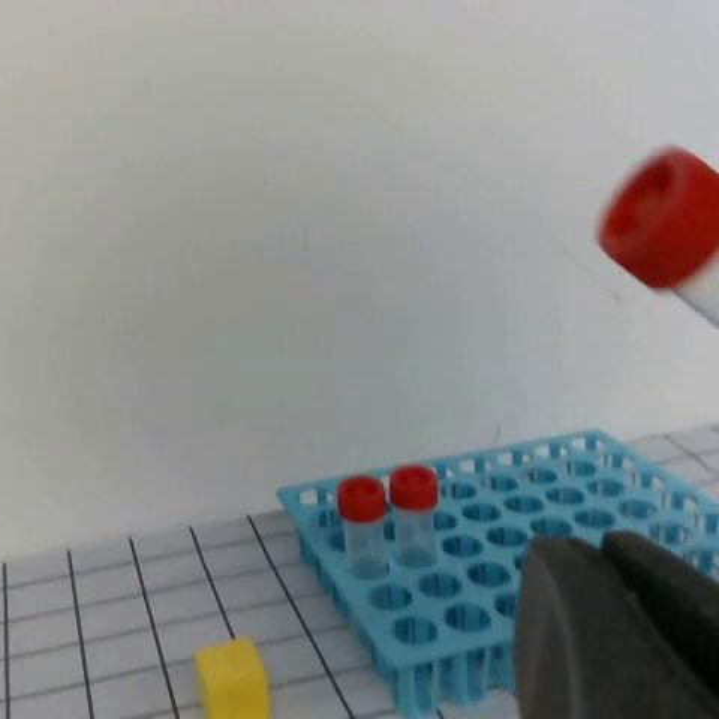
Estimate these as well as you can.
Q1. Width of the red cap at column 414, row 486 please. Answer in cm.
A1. A gripper closing on the red cap at column 414, row 486 needs an opening of about 2.9 cm.

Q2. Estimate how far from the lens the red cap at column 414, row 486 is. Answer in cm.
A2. Seen from the camera, the red cap at column 414, row 486 lies at a depth of 57.0 cm.

